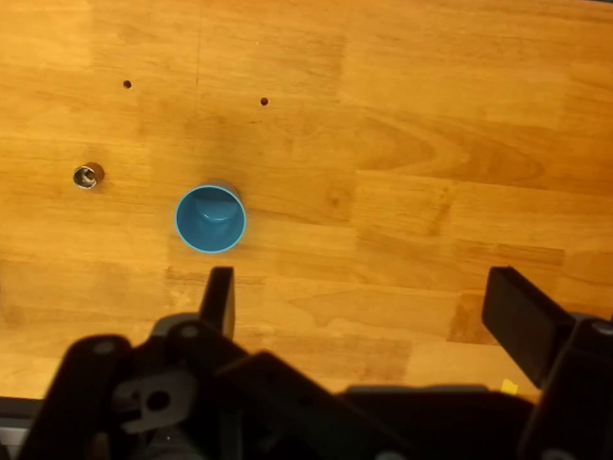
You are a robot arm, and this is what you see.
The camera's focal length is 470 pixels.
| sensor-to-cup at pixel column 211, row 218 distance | 0.562 m |
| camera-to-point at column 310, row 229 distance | 0.604 m |
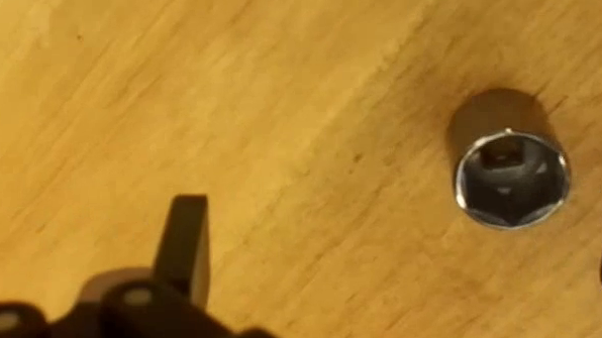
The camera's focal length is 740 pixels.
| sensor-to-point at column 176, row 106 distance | 0.209 m |
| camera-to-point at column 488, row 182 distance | 0.189 m |
